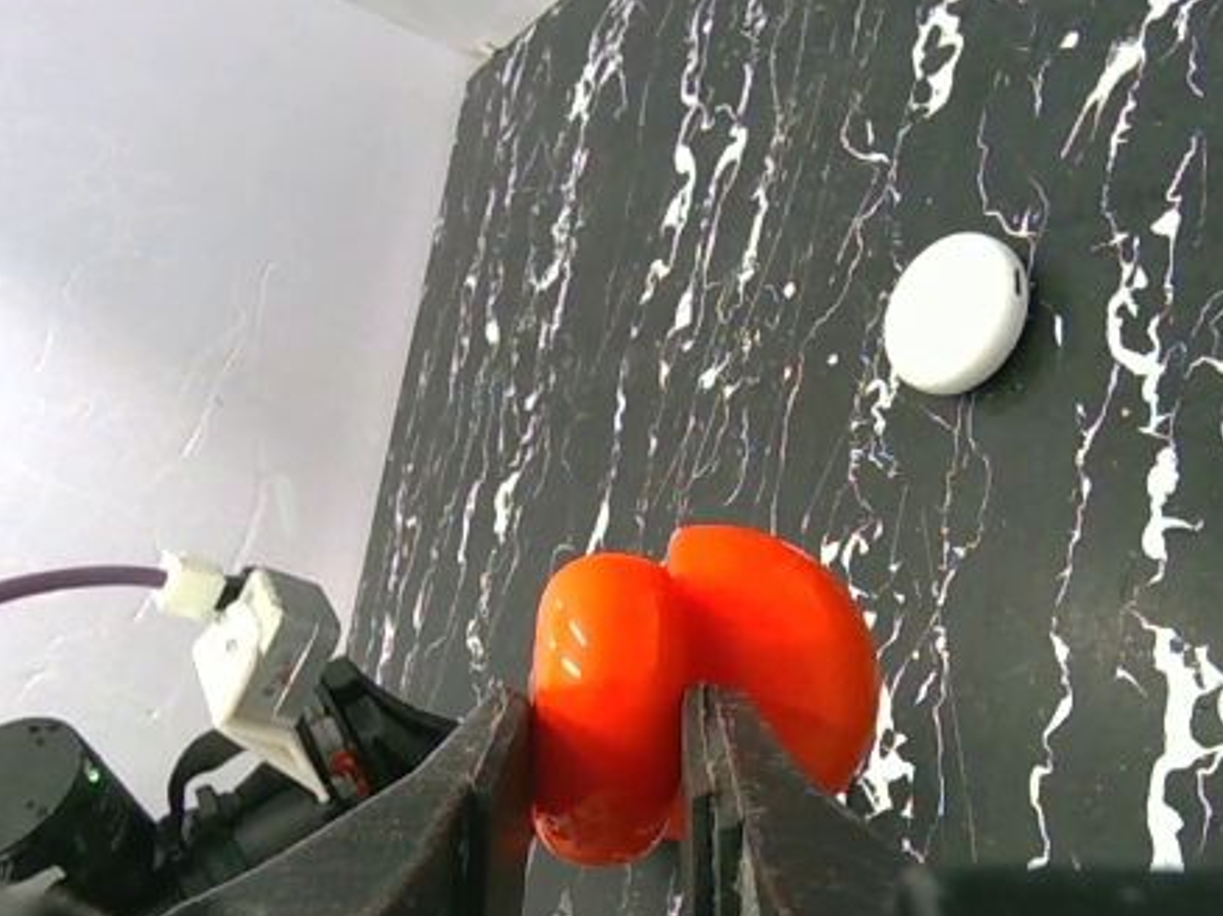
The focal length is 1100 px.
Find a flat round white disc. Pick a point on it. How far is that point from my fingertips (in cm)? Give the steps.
Where the fingertips would meet: pixel (612, 706), depth ~ 14.9 cm
Flat round white disc: pixel (959, 314), depth ~ 32.8 cm
Ahead = object depth - fingertip depth = 32.8 - 14.9 = 17.9 cm
Right of the fingertips ~ 9.4 cm
Down from the fingertips ~ -9.7 cm
Distance = sqrt(ahead**2 + right**2 + down**2) = sqrt(17.9**2 + 9.4**2 + (-9.7)**2) = 22.4 cm
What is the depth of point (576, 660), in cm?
13.9
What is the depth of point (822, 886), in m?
0.078
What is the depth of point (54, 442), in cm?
76.7
